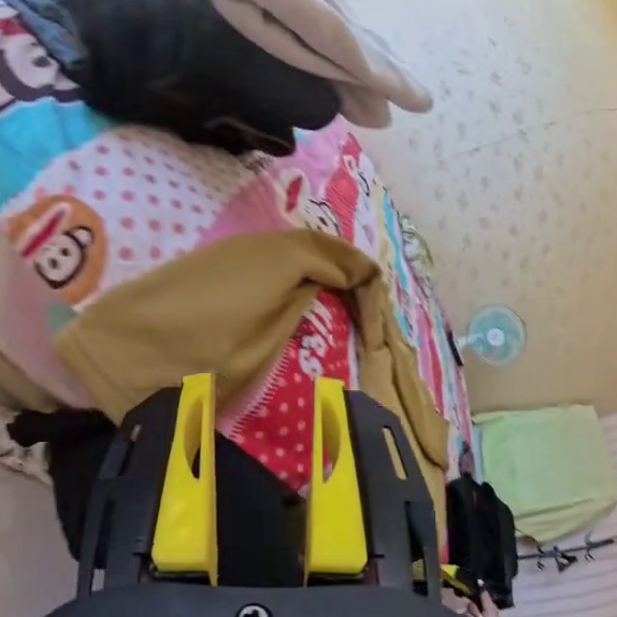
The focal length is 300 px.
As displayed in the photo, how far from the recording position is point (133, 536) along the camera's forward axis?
0.048 m

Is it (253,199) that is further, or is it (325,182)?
(325,182)

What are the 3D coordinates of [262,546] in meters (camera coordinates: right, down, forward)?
(-0.029, 0.165, 0.167)

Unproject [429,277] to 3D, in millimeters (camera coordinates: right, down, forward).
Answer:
(546, -155, 1350)

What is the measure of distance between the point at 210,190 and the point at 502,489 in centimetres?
238.6

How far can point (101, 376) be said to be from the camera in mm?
143

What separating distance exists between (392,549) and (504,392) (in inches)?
99.62

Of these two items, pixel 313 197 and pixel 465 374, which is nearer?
pixel 313 197

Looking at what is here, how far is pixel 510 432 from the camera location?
1927 mm

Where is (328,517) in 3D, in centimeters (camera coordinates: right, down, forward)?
(0.6, 5.0, 6.2)

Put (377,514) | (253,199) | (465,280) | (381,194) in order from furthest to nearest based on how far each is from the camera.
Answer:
(465,280), (381,194), (253,199), (377,514)

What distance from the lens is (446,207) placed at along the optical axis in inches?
57.80

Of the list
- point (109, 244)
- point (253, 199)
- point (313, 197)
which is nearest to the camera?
point (109, 244)

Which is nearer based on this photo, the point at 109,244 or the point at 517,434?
the point at 109,244

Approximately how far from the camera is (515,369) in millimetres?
1887

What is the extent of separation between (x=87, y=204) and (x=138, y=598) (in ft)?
0.652

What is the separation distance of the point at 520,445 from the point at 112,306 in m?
2.558

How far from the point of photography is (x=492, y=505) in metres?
0.715

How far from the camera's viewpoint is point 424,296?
125.3 centimetres

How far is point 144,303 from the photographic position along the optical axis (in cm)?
16.5

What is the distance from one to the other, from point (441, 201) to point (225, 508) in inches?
64.24

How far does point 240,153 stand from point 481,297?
172.9 cm

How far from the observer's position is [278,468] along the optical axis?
0.223m
